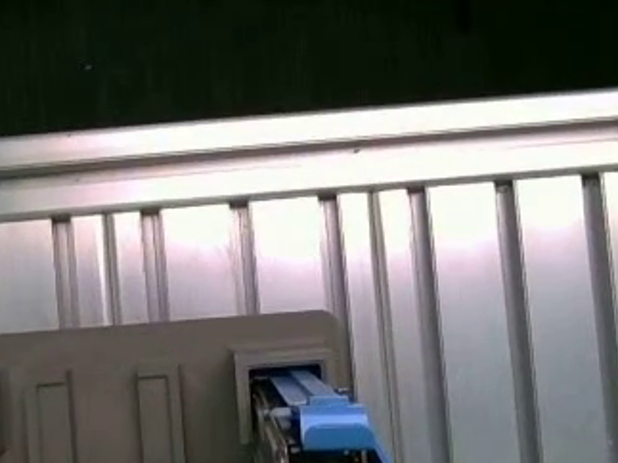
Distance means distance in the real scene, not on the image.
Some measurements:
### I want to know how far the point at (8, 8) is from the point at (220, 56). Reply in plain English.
Approximately 32.9 centimetres.

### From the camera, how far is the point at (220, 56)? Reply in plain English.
It's about 114.3 centimetres away.

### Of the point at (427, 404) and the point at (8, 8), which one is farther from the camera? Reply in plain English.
That would be the point at (8, 8).

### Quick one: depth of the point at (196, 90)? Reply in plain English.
The depth is 113.4 centimetres.

